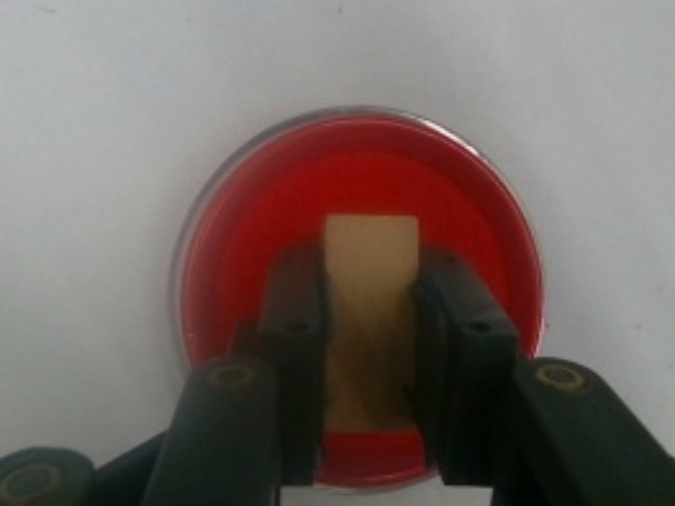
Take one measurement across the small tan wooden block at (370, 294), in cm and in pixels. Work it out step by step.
Physical span ≈ 3.6 cm
Endpoints: (370, 217), (370, 430)
Span in the image = 430 − 217 = 213 px
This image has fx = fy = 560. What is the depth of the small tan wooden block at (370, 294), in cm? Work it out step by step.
Depth = focal length × physical span / span in the image = 560 × 3.6 / 213 = 9.5 cm
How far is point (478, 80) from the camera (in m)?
0.13
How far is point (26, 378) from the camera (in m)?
0.12
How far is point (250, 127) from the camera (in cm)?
12.4
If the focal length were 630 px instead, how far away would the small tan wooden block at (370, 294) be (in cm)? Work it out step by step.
Depth = focal length × physical span / span in the image = 630 × 3.6 / 213 = 10.6 cm
